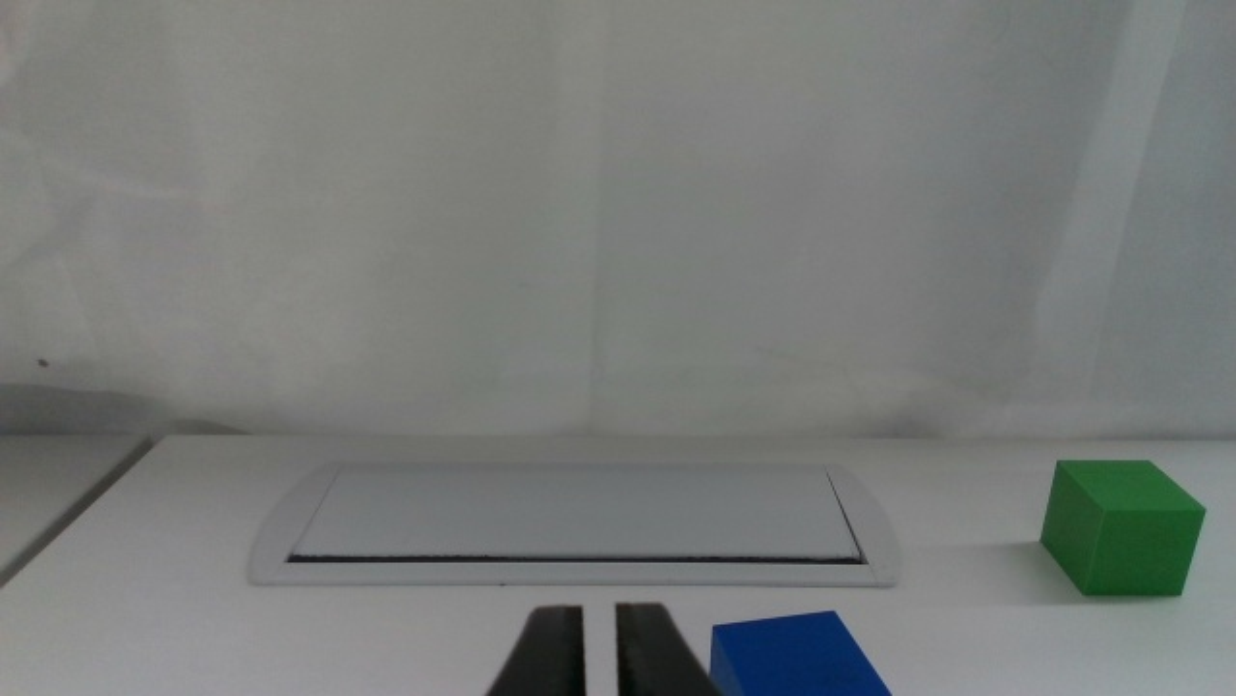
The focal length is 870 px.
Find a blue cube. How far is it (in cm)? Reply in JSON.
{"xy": [796, 654], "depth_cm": 31.4}
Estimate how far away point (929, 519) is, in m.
0.50
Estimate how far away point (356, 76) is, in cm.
48.4
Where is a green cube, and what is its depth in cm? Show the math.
Pixel: (1123, 526)
Opposite edges: (1043, 528), (1200, 528)
Apparent size = 1200 - 1043 = 157 px
Real size ≈ 7.4 cm
Depth = focal length × real size / apparent size = 870 × 7.4 / 157 = 41.0 cm
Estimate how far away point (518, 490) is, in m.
0.51
